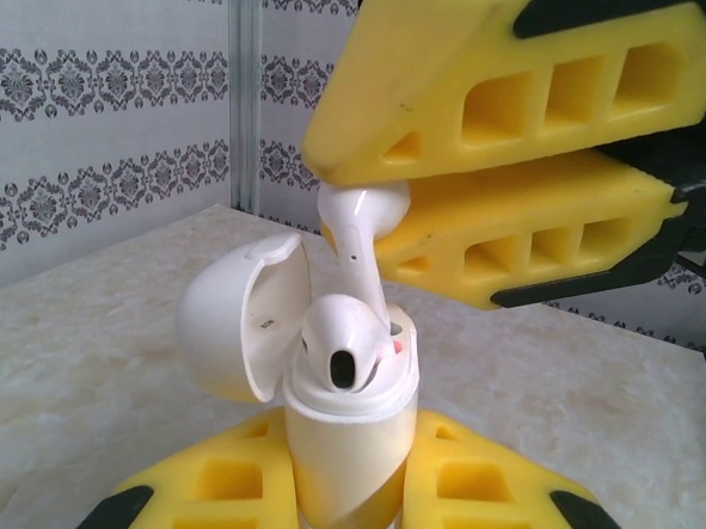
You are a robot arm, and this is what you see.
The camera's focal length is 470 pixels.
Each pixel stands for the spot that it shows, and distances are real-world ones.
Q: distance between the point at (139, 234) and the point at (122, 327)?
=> 24.7 centimeters
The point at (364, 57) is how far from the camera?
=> 7.7 centimeters
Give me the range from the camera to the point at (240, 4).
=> 70.2 centimeters
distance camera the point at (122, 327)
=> 46.4 centimeters
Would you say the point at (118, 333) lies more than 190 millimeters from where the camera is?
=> Yes
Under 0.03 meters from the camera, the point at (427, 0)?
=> No
